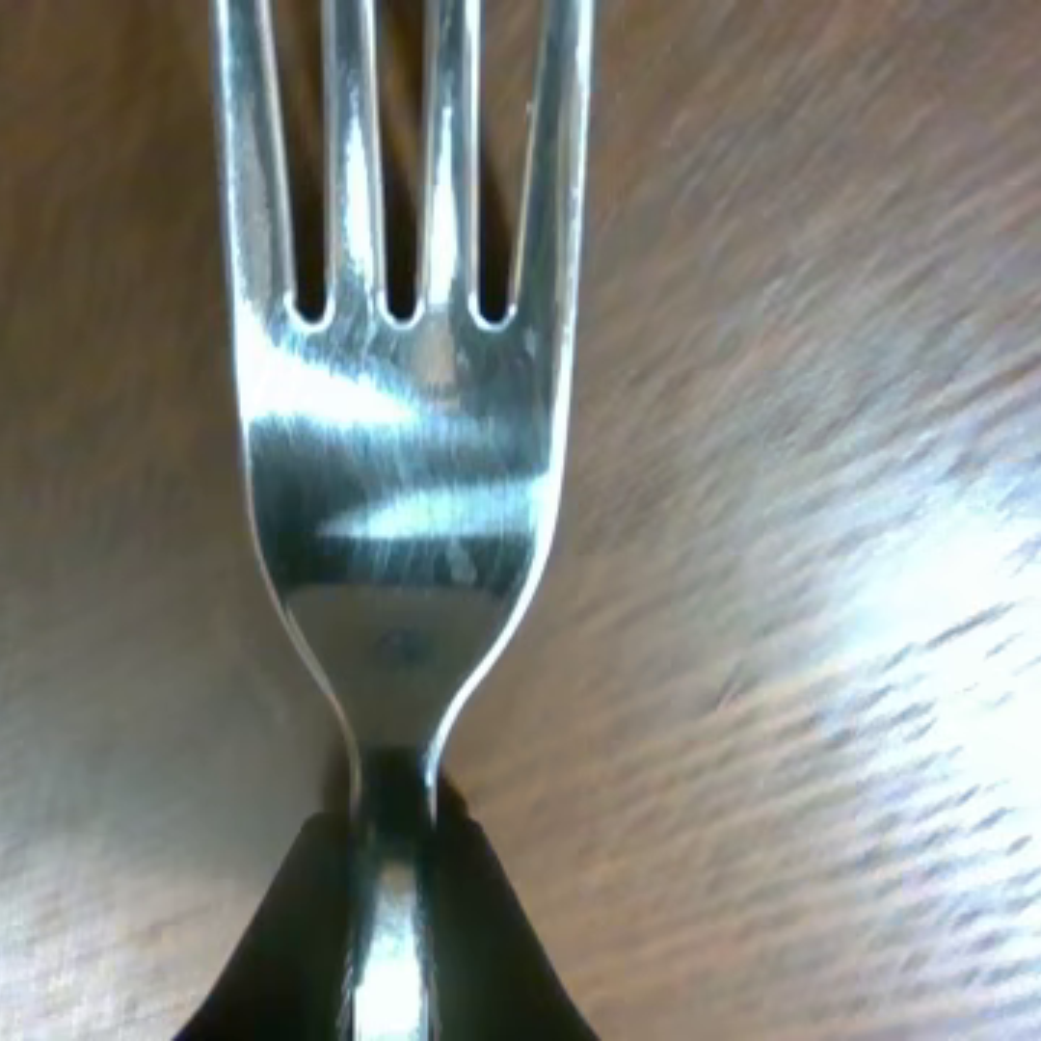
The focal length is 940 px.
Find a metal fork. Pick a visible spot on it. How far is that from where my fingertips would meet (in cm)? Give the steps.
Where the fingertips would meet: pixel (382, 861), depth ≈ 9.5 cm
Metal fork: pixel (403, 406), depth ≈ 7.2 cm
Ahead = object depth - fingertip depth = 7.2 - 9.5 = -2.3 cm
Right of the fingertips ≈ 0.2 cm
Down from the fingertips ≈ -4.3 cm
Distance = sqrt(ahead^2 + right^2 + down^2) = sqrt((-2.3)^2 + 0.2^2 + (-4.3)^2) = 4.9 cm
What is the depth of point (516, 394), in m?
0.07
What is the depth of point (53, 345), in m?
0.08
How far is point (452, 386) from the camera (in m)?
0.07
